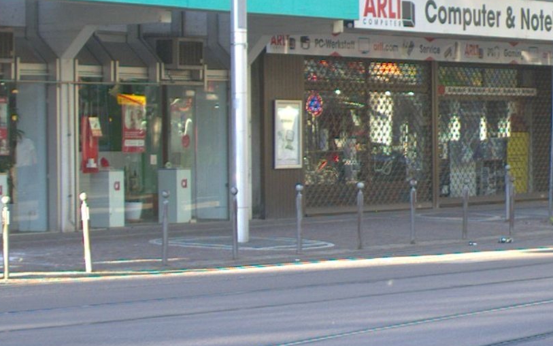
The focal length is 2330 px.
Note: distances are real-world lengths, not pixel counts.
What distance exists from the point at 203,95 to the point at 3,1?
602cm

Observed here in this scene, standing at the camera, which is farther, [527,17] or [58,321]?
[527,17]

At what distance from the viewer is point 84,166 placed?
3520 cm

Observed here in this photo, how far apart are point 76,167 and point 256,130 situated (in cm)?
335

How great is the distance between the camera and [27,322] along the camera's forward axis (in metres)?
19.6

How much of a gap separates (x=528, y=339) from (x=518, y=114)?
32535 millimetres

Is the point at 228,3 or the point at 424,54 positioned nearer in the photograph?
the point at 228,3

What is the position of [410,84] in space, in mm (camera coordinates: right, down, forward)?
(2460, -1613, 42808)

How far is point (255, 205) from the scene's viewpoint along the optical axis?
110 feet

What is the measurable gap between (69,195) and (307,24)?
5.54 meters

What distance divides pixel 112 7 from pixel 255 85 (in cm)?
293

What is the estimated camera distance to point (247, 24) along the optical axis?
39.2 metres

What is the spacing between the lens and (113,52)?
36.3 metres

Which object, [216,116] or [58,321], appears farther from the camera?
[216,116]

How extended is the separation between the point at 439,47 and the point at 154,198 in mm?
7671

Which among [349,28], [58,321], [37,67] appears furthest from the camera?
[349,28]

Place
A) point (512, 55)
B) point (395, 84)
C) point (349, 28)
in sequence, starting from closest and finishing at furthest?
point (349, 28) < point (395, 84) < point (512, 55)

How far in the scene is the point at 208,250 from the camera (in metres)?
31.6

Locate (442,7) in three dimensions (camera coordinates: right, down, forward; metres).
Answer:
(2.86, -2.84, 40.15)

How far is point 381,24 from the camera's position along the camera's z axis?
3854cm

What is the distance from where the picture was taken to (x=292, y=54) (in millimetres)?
39626

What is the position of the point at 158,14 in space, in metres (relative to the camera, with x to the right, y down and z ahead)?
(-1.74, -2.31, 34.37)

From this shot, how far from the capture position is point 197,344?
16930mm
